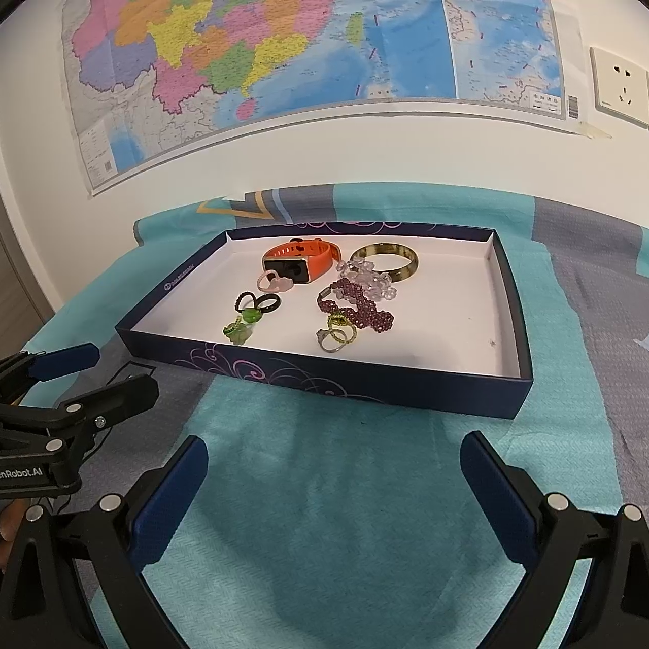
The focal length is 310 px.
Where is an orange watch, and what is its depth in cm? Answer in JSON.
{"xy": [298, 260], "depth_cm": 25.3}
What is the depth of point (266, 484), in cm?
14.2
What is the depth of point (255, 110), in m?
0.32
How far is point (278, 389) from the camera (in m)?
0.19
